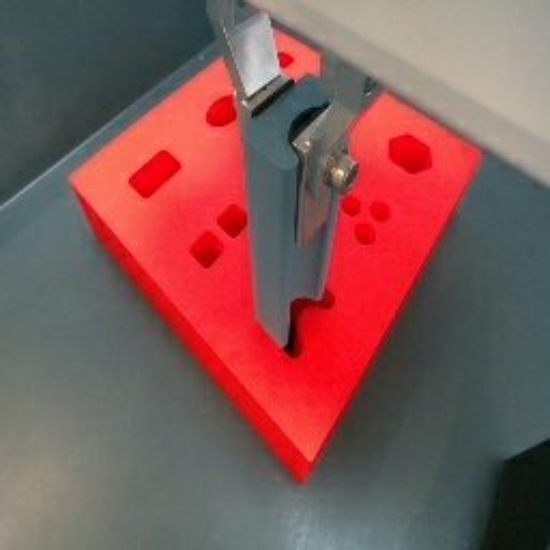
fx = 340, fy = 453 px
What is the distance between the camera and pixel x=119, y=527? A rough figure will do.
19 cm
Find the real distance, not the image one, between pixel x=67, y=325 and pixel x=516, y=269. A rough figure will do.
36 cm
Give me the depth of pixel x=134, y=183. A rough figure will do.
25 cm
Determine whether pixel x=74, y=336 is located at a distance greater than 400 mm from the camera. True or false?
False
